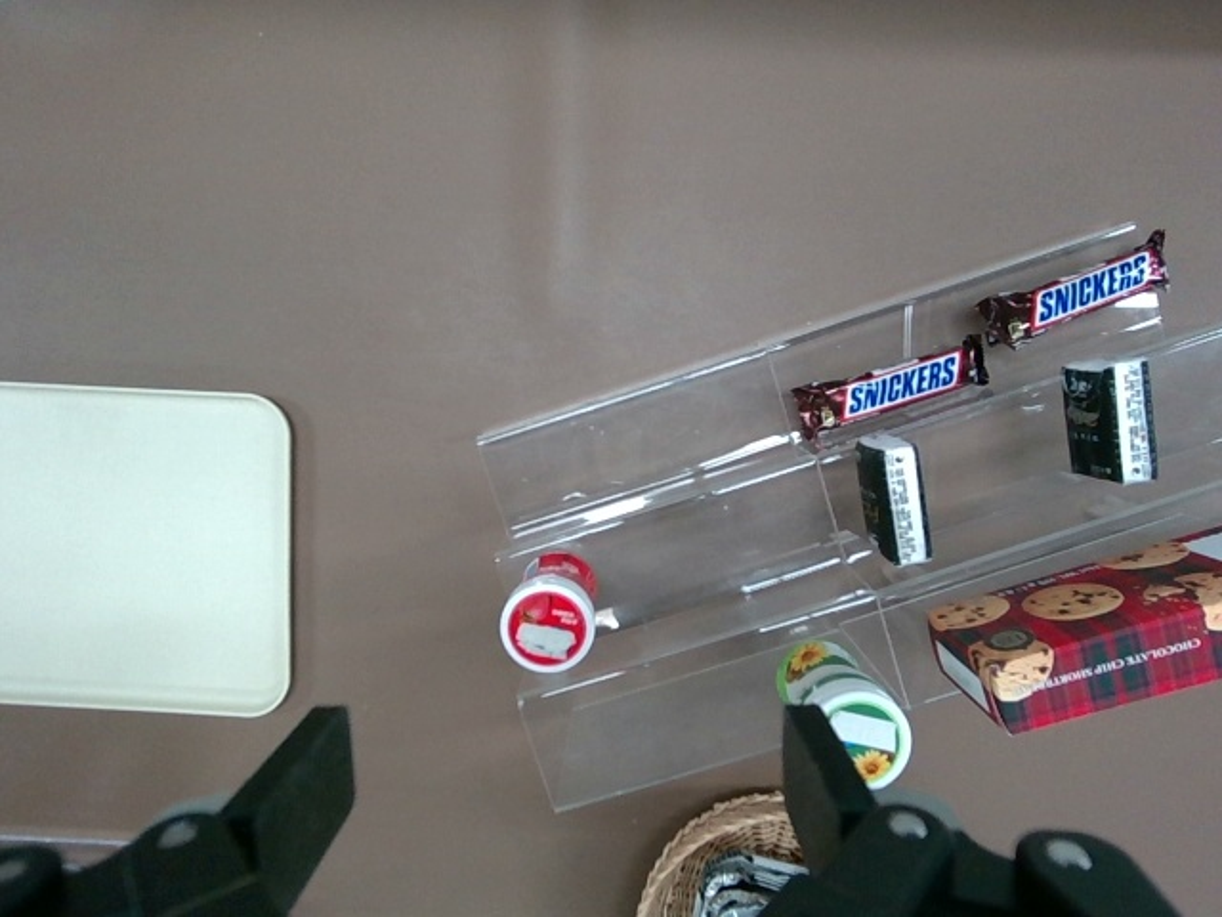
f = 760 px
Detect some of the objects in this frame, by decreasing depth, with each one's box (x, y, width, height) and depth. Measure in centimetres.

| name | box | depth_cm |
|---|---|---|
| wicker basket | [636, 791, 166, 126] | 60.3 |
| clear plastic organizer | [477, 224, 745, 586] | 58.9 |
| chocolate candy bar | [790, 334, 199, 105] | 50.5 |
| small black box | [857, 434, 75, 131] | 43.9 |
| red white bottle | [500, 552, 98, 120] | 43.1 |
| small black box | [1064, 359, 93, 124] | 42.9 |

